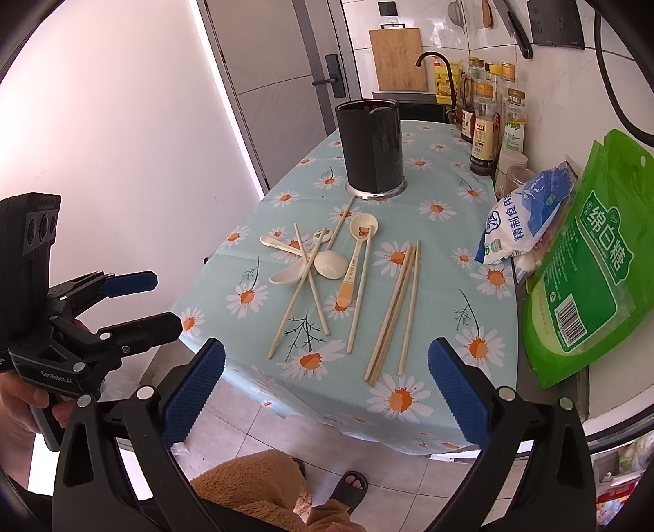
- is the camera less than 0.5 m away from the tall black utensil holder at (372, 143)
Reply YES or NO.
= YES
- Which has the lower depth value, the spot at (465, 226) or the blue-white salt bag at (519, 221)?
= blue-white salt bag at (519, 221)
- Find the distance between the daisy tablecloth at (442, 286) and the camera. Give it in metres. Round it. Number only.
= 0.28
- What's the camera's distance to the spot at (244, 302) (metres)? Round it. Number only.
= 0.33
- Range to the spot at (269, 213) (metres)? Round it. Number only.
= 0.47
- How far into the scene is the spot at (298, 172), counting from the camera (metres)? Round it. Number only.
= 0.58
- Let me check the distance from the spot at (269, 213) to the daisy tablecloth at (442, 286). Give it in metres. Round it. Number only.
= 0.34
